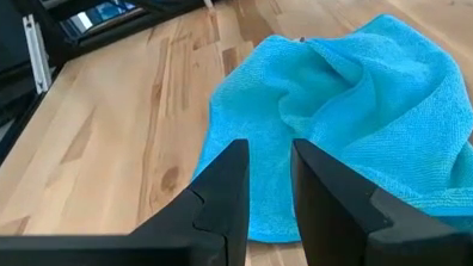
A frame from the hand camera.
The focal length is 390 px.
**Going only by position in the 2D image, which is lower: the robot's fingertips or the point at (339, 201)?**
the point at (339, 201)

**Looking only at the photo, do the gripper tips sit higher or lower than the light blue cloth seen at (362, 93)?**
lower

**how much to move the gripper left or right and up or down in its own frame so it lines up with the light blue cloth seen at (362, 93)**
right: 0.085m; down: 0.053m

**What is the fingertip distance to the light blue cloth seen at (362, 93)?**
0.209m

